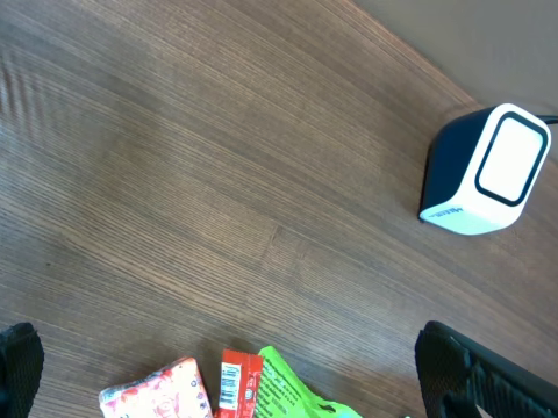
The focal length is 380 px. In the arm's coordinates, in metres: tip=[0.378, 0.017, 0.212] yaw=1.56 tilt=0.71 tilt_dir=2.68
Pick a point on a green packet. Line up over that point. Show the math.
Green packet: at (285, 400)
Where the gripper would land: (133, 294)
Gap right in the image ≈ 0.125 m
Gap up in the image ≈ -0.087 m
Image right, in the arm's axes = (cos(yaw), sin(yaw)) = (cos(1.56), sin(1.56)) = (0.011, 1.000)
Image up, in the arm's axes = (-sin(yaw), cos(yaw)) = (-1.000, 0.011)
Move = gap right * image right + gap up * image up = 0.125 * (0.011, 1.000) + (-0.087) * (-1.000, 0.011) = (0.088, 0.124) m
Target = tip + move = (0.378, 0.017) + (0.088, 0.124) = (0.466, 0.141) m
Length of the move = sqrt(0.088^2 + 0.124^2) = 0.152 m
Lined up already (within 0.02 m)? 0.152 >= 0.02, so no
